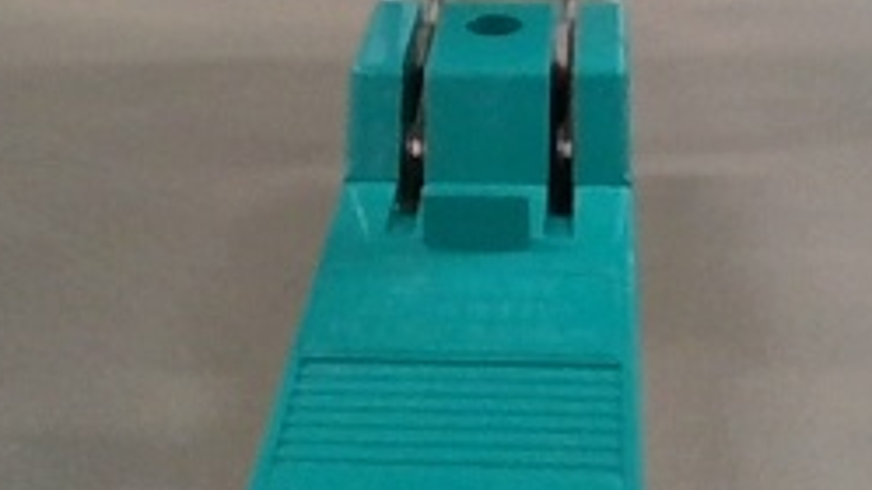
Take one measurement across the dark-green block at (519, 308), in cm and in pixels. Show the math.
Real size ≈ 4.3 cm
Endpoints: (306, 308), (639, 308)
Apparent size = 639 - 306 = 333 px
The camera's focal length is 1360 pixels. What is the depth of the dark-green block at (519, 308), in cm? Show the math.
Depth = focal length · real size / apparent size = 1360 · 4.3 / 333 = 17.6 cm
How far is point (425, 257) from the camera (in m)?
0.185
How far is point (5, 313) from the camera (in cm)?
22.8
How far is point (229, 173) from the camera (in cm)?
27.1
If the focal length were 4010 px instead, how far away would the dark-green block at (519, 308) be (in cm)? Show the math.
Depth = focal length · real size / apparent size = 4010 · 4.3 / 333 = 51.8 cm
